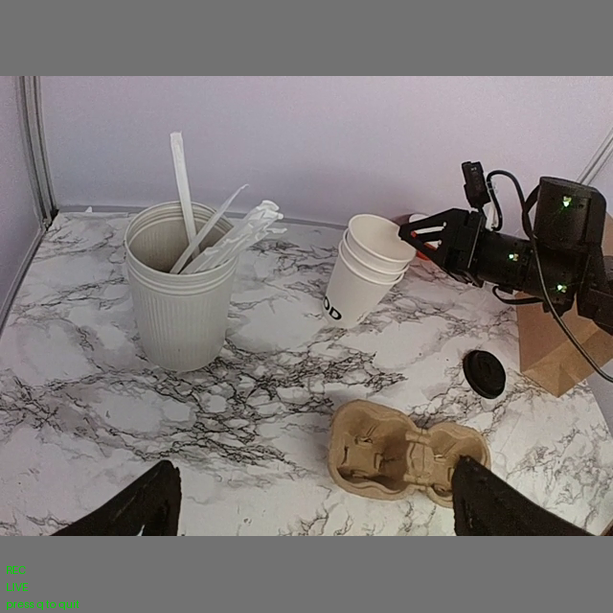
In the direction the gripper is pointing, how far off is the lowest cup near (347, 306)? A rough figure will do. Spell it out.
thirty-two centimetres
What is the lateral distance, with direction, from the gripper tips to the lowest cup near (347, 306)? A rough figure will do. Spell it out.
right by four centimetres
